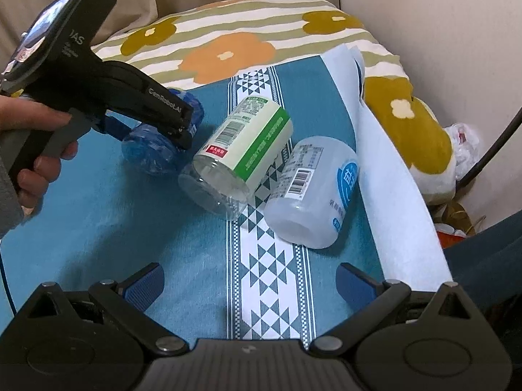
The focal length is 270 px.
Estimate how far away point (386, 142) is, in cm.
18.9
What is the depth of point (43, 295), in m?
0.07
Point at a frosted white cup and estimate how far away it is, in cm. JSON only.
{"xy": [312, 193], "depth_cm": 17.9}
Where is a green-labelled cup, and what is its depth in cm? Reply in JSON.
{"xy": [240, 160], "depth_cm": 21.0}
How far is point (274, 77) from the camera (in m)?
0.34
